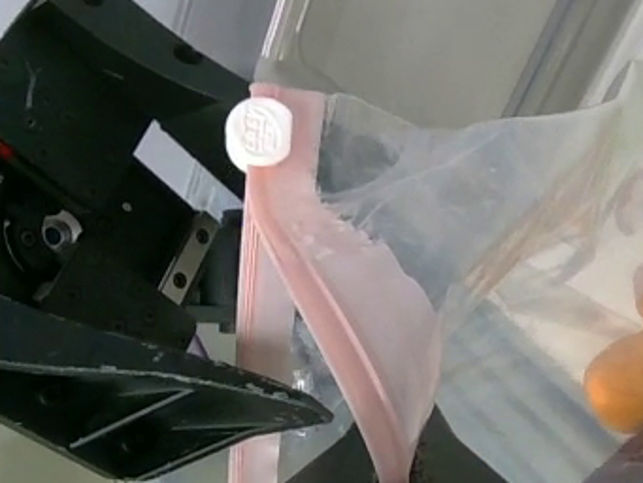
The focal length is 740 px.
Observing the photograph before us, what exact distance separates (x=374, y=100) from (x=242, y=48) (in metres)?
0.235

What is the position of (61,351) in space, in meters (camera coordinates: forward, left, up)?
(0.171, 0.058, -0.025)

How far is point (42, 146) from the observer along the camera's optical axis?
228mm

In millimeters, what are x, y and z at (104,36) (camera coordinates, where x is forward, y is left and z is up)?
(248, 68, 64)

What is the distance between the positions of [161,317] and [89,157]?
0.055m

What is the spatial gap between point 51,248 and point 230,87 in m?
0.081

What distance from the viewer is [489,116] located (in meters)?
0.489

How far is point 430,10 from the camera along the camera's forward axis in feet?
1.770

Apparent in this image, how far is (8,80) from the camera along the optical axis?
0.233 m

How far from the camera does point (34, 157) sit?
225mm

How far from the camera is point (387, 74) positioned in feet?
1.888

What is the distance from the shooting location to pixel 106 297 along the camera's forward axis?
218 mm

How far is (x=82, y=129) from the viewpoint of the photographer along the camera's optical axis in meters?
0.240

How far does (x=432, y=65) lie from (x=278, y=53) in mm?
202
